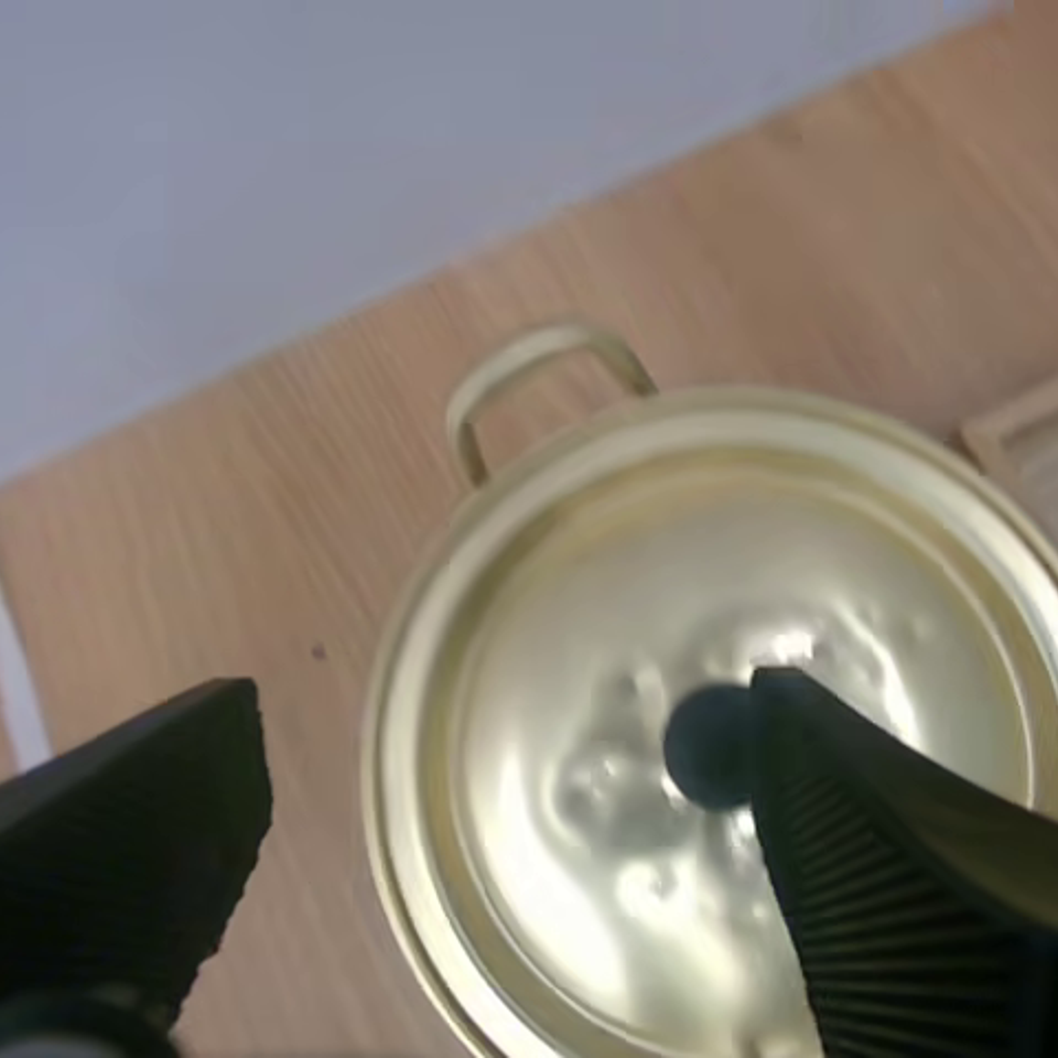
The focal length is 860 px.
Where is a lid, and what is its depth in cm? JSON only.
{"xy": [880, 571], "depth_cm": 20.3}
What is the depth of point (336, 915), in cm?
26.3
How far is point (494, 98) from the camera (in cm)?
26.8
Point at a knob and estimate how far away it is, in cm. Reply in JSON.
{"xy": [706, 748], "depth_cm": 16.9}
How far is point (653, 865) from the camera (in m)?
0.189
